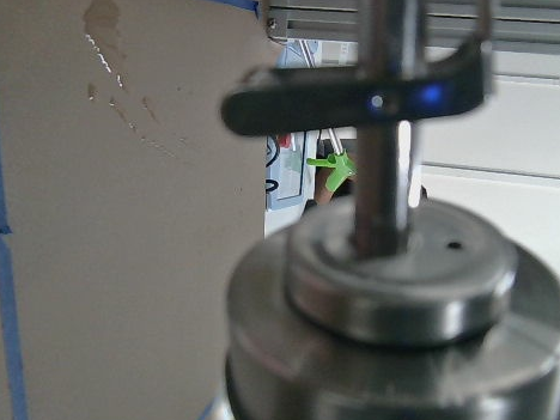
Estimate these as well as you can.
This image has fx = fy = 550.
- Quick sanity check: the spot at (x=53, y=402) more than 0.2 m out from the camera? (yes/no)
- yes
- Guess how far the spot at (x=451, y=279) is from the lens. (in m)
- about 0.125 m
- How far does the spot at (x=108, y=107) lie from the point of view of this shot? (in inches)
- about 13.8 in
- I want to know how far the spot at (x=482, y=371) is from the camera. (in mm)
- about 117 mm
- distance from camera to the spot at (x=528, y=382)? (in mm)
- about 116 mm
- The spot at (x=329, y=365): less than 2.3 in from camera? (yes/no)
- no
